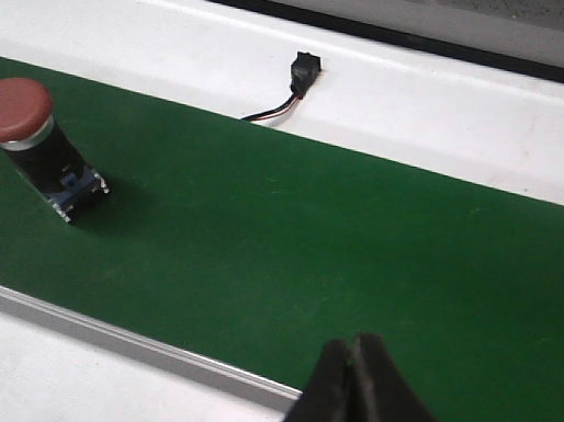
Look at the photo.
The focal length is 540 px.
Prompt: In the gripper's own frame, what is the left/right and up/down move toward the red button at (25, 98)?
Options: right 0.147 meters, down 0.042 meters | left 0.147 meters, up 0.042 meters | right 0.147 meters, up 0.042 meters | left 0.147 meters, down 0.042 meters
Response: left 0.147 meters, up 0.042 meters

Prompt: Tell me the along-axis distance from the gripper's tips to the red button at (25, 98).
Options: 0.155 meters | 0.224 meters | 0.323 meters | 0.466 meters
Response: 0.155 meters

